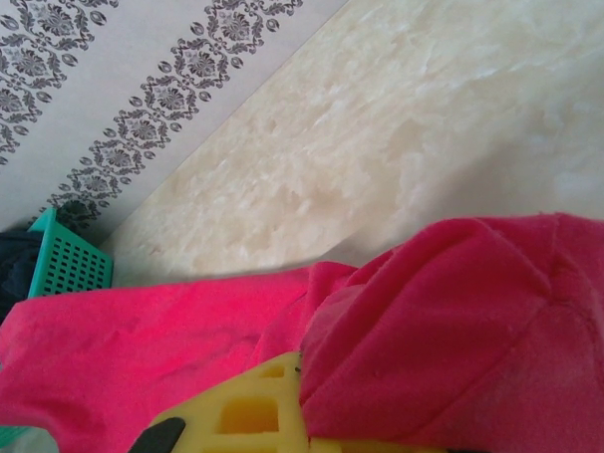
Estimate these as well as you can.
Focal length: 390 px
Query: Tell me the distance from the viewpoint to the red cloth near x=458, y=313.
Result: 6.5 centimeters
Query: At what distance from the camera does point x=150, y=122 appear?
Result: 49.7 centimeters
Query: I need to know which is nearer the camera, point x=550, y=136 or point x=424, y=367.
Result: Point x=424, y=367
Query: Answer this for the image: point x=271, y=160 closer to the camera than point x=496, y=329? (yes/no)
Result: No
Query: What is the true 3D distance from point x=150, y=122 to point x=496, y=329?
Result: 51.0 centimeters
